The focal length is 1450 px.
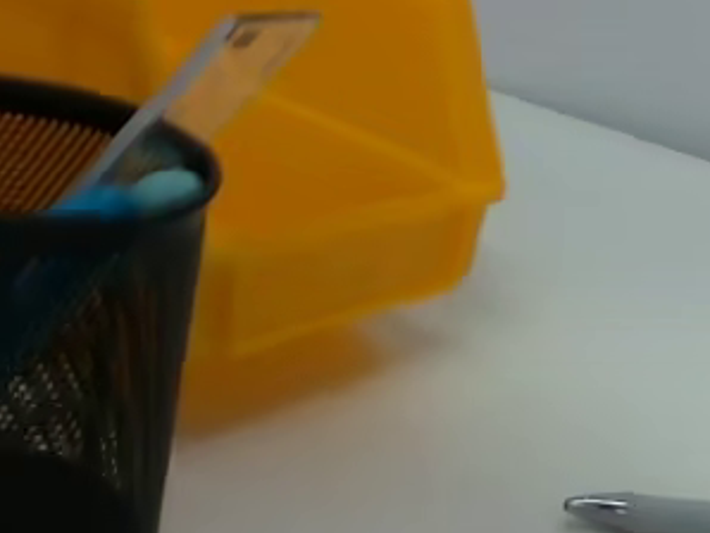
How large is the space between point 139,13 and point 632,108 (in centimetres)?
49.3

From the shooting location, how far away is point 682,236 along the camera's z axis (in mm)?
663

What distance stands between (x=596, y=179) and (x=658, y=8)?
13.0cm

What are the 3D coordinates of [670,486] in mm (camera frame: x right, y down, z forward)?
(96, 67, 436)

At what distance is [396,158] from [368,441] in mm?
105

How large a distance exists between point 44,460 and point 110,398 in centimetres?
1.8

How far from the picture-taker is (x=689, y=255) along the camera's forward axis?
25.17 inches

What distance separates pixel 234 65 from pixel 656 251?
0.402 metres

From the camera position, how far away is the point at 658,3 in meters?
0.794

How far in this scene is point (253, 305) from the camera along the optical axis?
39.2cm

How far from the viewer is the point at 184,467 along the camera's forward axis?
1.290 feet

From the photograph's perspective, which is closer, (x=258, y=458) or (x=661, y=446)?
(x=258, y=458)

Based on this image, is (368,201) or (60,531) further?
(368,201)

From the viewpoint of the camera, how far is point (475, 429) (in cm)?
44.7

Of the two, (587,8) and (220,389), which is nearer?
(220,389)

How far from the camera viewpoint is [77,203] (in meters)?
0.271

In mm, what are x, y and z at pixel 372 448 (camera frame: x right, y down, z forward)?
(5, 54, 423)

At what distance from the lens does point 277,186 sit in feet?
1.694

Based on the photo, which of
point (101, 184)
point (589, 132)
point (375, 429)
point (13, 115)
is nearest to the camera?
point (101, 184)

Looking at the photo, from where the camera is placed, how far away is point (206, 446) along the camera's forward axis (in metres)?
0.406

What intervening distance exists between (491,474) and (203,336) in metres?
0.099

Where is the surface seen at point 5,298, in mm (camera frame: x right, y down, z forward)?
(-64, 6, 270)

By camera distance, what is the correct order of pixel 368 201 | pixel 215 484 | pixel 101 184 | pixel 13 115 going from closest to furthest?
pixel 101 184 → pixel 13 115 → pixel 215 484 → pixel 368 201
